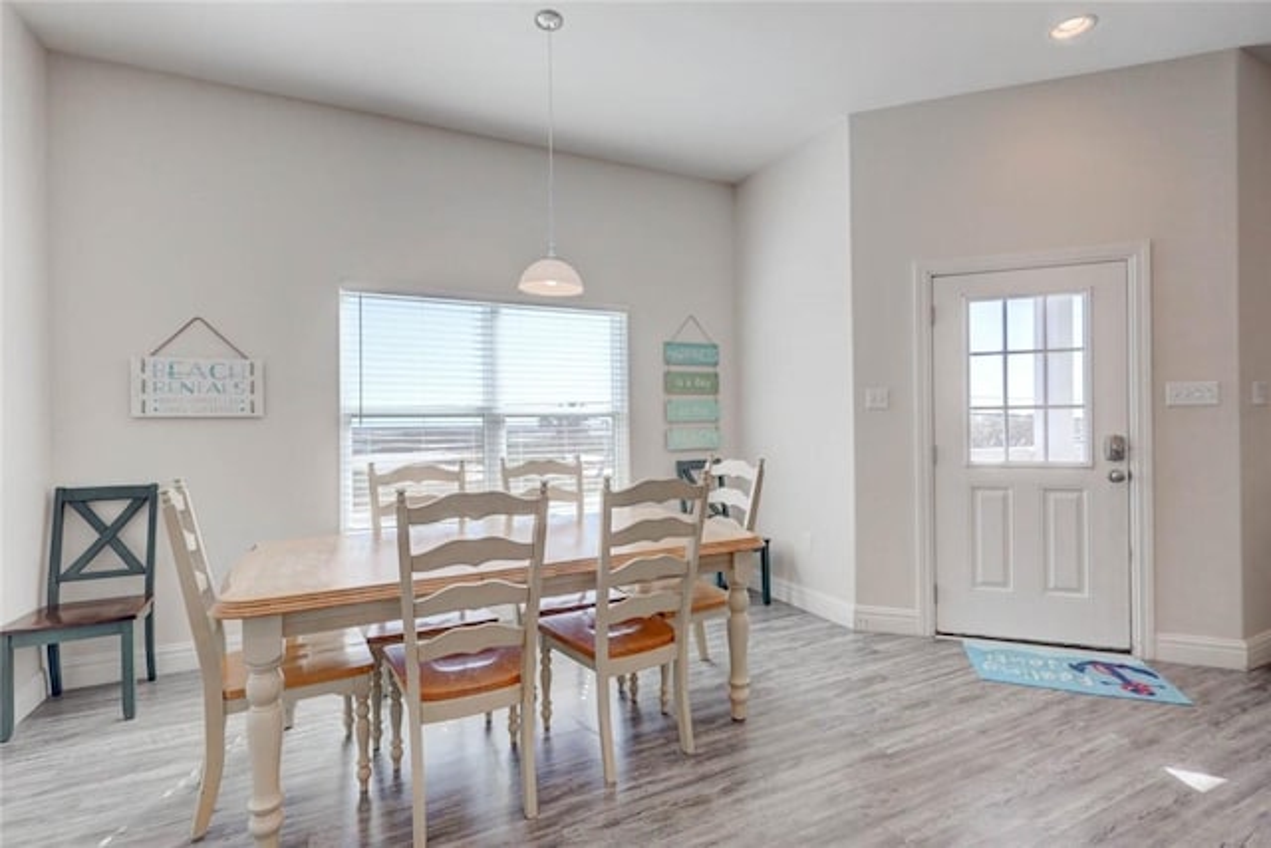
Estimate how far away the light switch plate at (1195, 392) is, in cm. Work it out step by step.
Edge pixels: (1164, 394), (1219, 393)
Actual size ≈ 26.5 cm
Size in the image = √((1219 - 1164)² + (394 - 393)²) = 55 px
Focal length ≈ 640 px
Depth = focal length · actual size / size in the image = 640 · 26.5 / 55 = 308.4 cm
